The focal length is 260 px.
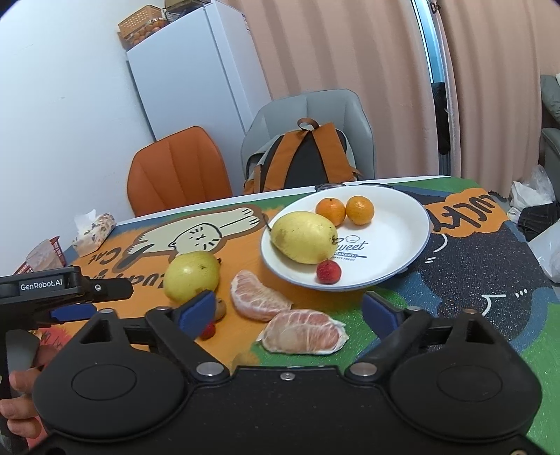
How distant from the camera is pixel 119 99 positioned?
94.4 centimetres

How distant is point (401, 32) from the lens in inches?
39.89

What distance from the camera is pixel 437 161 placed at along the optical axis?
4.577 feet

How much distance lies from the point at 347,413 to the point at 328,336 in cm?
18.0

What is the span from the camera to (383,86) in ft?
4.03

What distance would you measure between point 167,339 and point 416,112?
62.77 inches

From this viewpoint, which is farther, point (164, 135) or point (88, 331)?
point (164, 135)

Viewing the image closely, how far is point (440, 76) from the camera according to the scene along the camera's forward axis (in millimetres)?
1193

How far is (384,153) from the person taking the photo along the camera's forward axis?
1.44 meters

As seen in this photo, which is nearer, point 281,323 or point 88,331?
point 88,331

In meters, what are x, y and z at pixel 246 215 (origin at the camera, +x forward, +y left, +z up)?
(0.484, 0.076, 0.029)

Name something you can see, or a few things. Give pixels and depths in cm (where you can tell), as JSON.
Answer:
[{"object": "yellow pear", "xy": [303, 237], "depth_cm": 27.9}, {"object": "white plate", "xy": [395, 252]}, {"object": "small red fruit", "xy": [329, 272], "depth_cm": 26.8}]

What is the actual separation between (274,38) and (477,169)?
149.1 centimetres

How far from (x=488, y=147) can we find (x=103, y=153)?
2093mm

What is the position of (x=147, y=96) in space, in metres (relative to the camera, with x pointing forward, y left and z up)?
(1.031, 0.694, 0.665)

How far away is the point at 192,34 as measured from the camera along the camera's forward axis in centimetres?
84.5

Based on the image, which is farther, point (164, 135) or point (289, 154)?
point (164, 135)

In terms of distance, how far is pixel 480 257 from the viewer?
0.24m
